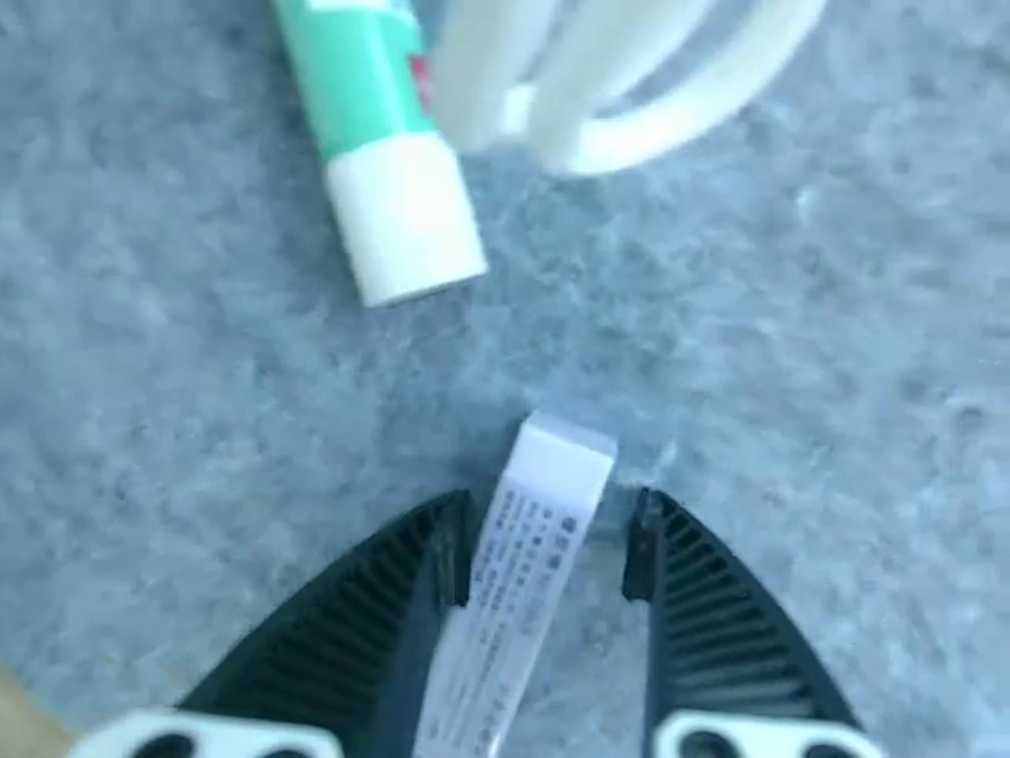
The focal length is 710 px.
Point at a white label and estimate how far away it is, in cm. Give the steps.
Pixel: (527, 599)
Opposite edges: (471, 582), (555, 614)
Size in the image = sqrt((555 - 471)^2 + (614 - 582)^2) = 90 px
Real size ≈ 1.4 cm
Distance from the camera = focal length * real size / size in the image = 710 * 1.4 / 90 = 11.0 cm
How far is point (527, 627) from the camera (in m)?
0.114
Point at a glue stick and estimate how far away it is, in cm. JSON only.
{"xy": [381, 142], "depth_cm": 10.2}
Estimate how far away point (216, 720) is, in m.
0.074
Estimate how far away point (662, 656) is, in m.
0.086
